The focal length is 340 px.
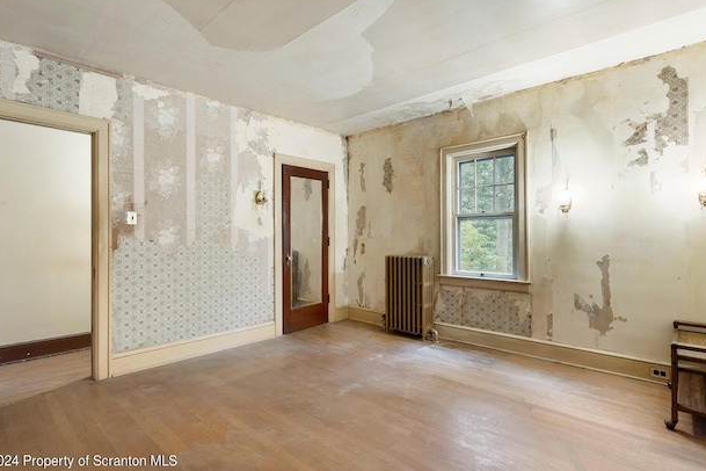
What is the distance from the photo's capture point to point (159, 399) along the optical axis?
273 cm

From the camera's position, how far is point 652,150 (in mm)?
3081

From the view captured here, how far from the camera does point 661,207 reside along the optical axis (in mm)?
3039

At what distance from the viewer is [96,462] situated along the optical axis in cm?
197

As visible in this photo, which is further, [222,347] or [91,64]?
[222,347]

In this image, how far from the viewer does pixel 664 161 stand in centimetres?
303

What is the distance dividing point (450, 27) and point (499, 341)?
3.23m

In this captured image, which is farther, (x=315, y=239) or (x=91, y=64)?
(x=315, y=239)

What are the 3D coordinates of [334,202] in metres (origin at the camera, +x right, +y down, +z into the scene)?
(-0.29, -0.52, 5.36)

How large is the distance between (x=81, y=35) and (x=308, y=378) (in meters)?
3.38

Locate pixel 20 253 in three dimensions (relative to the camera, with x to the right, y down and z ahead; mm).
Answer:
(-3842, 207, 3904)

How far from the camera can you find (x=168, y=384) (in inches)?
119

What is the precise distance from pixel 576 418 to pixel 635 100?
277cm

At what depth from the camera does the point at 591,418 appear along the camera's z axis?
2.46 m

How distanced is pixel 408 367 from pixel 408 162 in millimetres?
2701

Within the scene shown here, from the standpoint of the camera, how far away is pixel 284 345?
4165mm

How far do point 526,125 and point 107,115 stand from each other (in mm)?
4235

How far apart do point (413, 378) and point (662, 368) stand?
6.98 feet

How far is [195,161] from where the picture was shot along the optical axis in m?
3.78

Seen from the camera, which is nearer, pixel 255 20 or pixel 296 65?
pixel 255 20

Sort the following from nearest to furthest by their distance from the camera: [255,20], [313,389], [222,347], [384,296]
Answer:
[255,20]
[313,389]
[222,347]
[384,296]

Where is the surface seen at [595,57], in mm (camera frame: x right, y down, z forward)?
(2146, -1579, 3081)

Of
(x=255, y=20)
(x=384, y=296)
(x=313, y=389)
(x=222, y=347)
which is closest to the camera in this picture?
(x=255, y=20)
